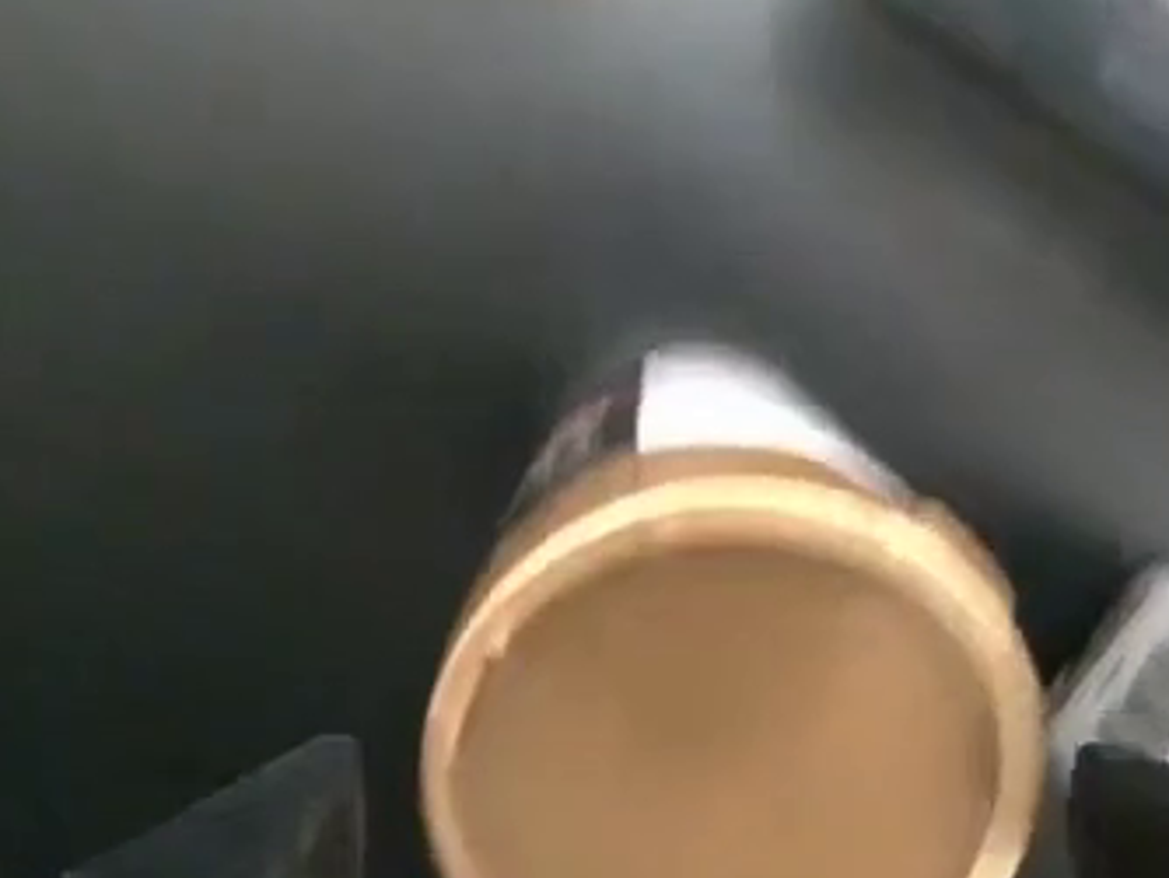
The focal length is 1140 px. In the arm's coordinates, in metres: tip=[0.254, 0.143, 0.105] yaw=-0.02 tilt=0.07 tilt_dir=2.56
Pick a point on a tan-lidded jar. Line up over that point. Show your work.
Tan-lidded jar: pixel (736, 722)
Where the gripper would land: (722, 774)
Gap right in the picture ≈ 0.001 m
Gap up in the picture ≈ 0.006 m
Picture right, in the arm's axes = (cos(yaw), sin(yaw)) = (cos(-0.02), sin(-0.02)) = (1.000, -0.020)
Picture up, in the arm's axes = (-sin(yaw), cos(yaw)) = (0.020, 1.000)
Move = gap right × picture right + gap up × picture up = 0.001 × (1.000, -0.020) + 0.006 × (0.020, 1.000) = (0.001, 0.006) m
New position = tip + move = (0.254, 0.143) + (0.001, 0.006) = (0.255, 0.149) m
Distance to move = √(0.001² + 0.006²) = 0.006 m
Lined up before moving (within 0.02 m)? 0.006 < 0.02, so yes
